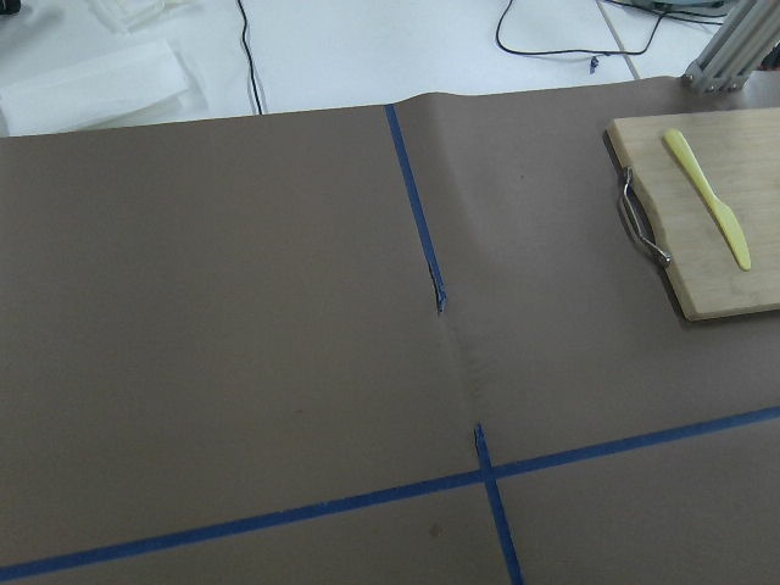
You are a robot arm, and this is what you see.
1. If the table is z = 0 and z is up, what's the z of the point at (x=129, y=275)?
0.000 meters
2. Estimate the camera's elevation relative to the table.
0.473 meters
